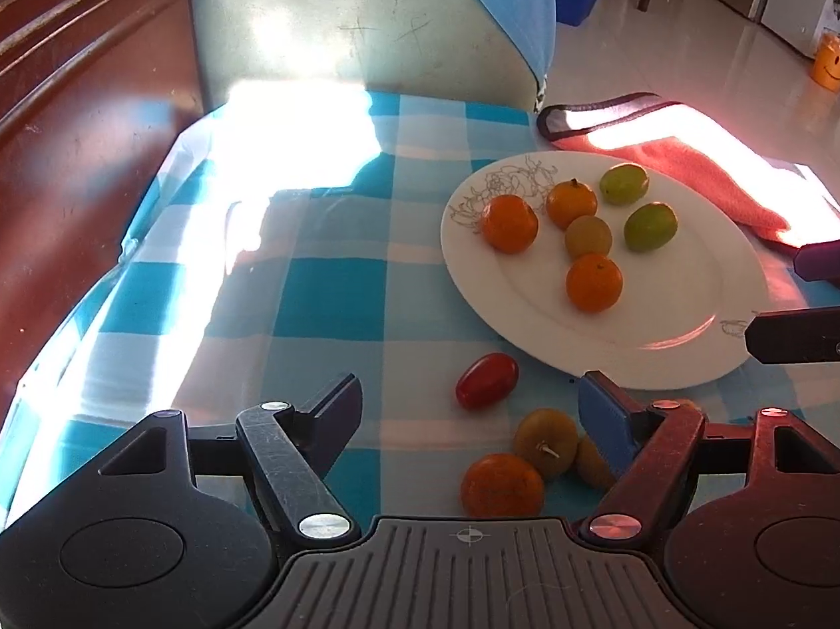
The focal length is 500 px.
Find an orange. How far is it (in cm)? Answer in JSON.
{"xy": [594, 278], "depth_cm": 24.8}
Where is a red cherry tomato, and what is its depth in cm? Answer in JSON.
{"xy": [490, 377], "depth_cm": 21.0}
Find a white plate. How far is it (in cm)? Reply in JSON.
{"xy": [690, 300], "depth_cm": 26.9}
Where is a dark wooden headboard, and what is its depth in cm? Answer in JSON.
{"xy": [69, 84], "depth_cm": 19.1}
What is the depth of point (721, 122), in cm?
130.5
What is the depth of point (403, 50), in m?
0.391
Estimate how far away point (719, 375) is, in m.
0.218
